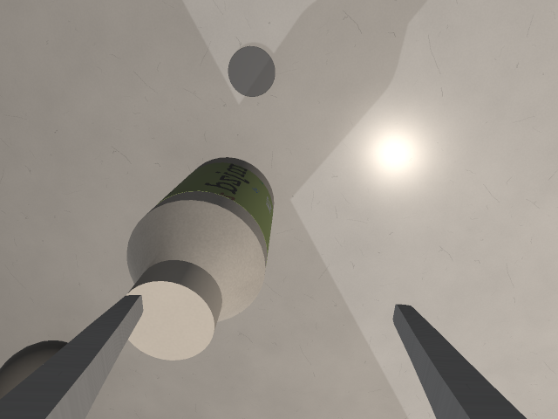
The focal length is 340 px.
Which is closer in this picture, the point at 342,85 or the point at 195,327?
the point at 195,327

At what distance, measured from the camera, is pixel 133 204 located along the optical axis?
218 millimetres

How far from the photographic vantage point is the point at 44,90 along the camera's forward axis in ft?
0.641

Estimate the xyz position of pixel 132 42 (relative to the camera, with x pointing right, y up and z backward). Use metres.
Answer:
(-0.079, 0.091, -0.185)

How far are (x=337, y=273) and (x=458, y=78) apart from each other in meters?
0.136

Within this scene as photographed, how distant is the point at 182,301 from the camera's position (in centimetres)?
10.4

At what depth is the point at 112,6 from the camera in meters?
0.180

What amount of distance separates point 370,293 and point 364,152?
9.8 cm

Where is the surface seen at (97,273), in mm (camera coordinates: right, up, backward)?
(-126, -44, -237)

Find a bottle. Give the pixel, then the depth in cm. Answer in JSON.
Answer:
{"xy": [200, 257], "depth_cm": 11.8}

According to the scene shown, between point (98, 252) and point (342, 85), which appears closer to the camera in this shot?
point (342, 85)

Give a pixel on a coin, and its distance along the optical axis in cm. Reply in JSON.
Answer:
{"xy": [251, 71], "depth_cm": 18.7}

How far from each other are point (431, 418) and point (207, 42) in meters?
0.316

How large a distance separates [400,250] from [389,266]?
0.014 m

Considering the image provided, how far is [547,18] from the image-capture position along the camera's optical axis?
176 mm

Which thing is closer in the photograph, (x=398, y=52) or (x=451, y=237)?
(x=398, y=52)

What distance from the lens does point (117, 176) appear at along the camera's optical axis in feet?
0.695

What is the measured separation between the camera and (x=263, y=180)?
0.200 metres

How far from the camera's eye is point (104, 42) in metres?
0.186
